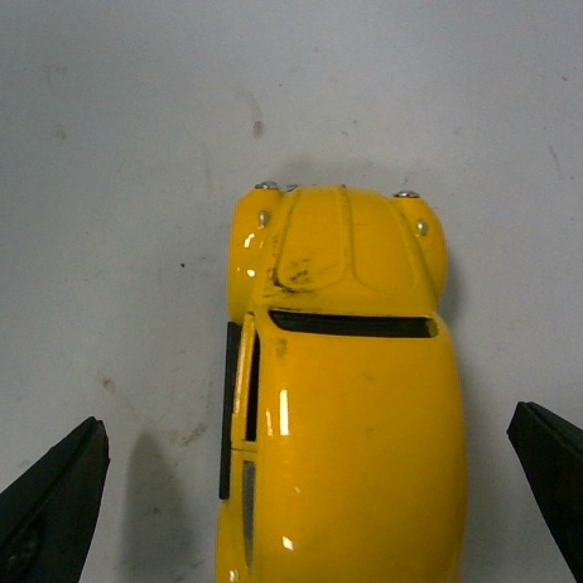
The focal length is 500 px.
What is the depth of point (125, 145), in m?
0.139
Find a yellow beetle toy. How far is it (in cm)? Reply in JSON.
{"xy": [350, 404], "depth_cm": 8.2}
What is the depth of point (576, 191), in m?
0.144
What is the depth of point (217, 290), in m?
0.128
